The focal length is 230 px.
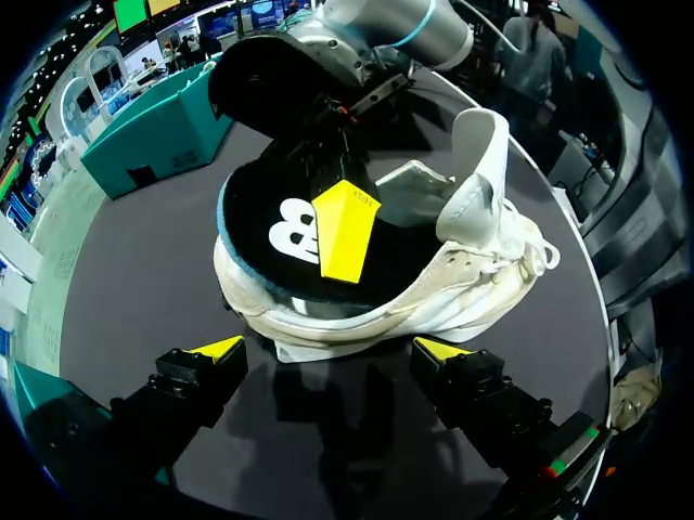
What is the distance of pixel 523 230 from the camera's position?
0.447 ft

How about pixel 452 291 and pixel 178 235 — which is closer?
pixel 452 291

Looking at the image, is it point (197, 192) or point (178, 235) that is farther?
point (197, 192)

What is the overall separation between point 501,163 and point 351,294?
86mm

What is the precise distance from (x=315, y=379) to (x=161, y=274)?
22.0cm

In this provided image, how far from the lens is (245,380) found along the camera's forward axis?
169 mm

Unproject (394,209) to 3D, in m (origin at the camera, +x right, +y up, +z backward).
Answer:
(0.035, 0.032, -0.141)

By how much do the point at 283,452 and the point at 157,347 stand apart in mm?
169

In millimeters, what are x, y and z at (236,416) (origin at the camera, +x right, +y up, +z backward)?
(-90, -138, -152)

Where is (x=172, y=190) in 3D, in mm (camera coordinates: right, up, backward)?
(-273, 113, -290)

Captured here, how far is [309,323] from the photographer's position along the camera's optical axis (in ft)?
0.366

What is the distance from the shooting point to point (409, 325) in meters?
0.119

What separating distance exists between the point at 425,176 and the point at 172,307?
26.5cm

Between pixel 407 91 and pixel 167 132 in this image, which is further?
pixel 407 91

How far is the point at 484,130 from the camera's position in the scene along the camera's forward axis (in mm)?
80

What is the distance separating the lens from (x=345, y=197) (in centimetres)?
9.0

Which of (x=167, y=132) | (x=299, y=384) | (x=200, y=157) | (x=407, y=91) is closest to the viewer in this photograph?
(x=299, y=384)

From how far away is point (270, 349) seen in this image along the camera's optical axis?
183 millimetres

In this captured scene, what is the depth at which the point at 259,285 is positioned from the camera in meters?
0.102

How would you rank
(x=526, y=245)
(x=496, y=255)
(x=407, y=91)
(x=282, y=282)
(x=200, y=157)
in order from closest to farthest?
(x=282, y=282) → (x=496, y=255) → (x=526, y=245) → (x=200, y=157) → (x=407, y=91)

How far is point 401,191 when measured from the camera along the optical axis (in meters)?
0.128

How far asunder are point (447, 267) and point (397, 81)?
10.3 centimetres

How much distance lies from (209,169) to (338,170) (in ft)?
1.033
